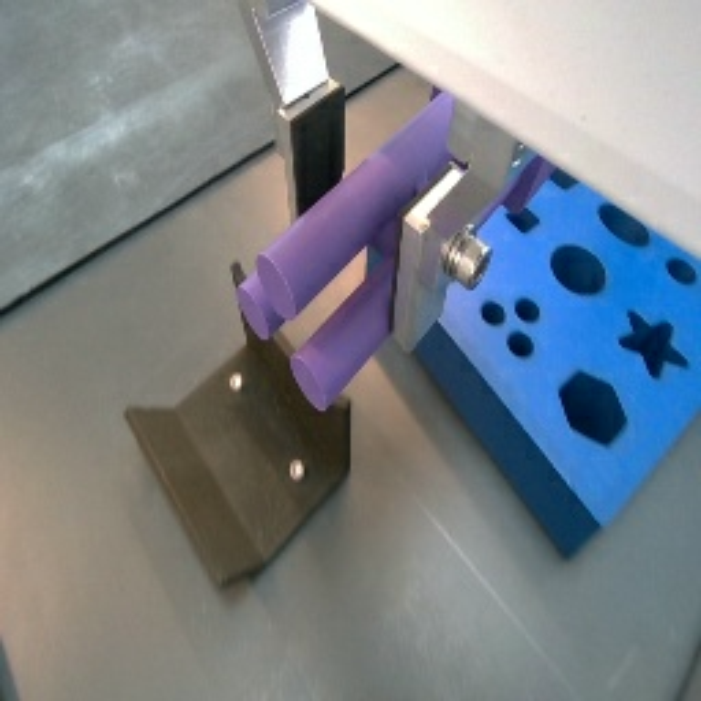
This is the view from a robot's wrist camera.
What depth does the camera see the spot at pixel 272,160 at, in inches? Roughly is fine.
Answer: Looks like 19 inches.
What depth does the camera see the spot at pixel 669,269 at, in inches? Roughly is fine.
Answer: Looks like 14 inches.
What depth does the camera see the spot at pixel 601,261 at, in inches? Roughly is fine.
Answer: Looks like 13 inches.
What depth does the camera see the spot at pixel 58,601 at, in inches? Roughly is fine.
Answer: Looks like 11 inches.
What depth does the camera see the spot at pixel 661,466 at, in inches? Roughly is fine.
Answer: Looks like 12 inches.
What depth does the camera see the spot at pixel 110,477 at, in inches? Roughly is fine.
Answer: Looks like 12 inches.
